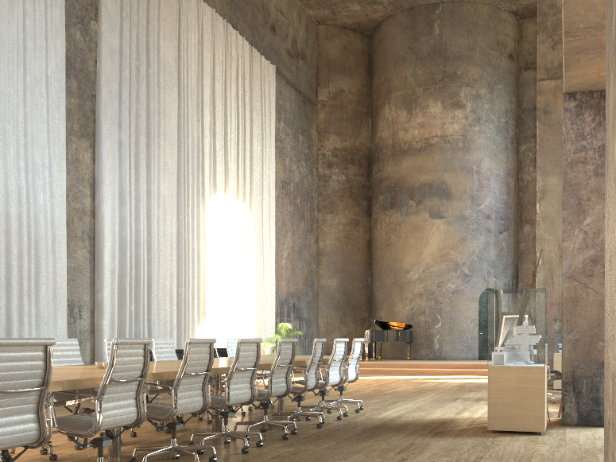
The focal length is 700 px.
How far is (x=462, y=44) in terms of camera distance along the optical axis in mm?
22975

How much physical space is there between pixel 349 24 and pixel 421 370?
1224 centimetres

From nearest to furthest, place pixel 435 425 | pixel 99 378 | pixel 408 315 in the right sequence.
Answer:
pixel 99 378, pixel 435 425, pixel 408 315

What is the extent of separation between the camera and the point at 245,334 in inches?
702

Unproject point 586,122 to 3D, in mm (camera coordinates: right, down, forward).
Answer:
(3205, -1237, 8208)

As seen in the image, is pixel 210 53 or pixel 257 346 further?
pixel 210 53

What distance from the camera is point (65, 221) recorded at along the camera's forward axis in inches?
470

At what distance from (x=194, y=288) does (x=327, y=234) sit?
900cm

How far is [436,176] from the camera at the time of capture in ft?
73.7

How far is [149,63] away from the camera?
14.7 meters

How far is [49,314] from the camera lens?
1133cm

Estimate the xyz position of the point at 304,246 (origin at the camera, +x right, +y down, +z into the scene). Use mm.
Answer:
(-125, 495, 22572)

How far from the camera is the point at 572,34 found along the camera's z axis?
682 cm

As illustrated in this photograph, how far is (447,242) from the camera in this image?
22.1m

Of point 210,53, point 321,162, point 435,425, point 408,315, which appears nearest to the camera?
point 435,425

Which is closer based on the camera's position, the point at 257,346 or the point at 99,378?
the point at 99,378

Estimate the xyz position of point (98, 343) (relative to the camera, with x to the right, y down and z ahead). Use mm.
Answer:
(-3721, 2004, 12450)

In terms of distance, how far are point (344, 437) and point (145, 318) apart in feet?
25.3

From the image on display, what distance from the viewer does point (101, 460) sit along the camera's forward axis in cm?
455

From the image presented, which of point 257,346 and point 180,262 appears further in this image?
point 180,262

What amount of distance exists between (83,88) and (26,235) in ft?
10.5

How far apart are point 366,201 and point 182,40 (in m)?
10.5

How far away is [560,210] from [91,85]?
952cm
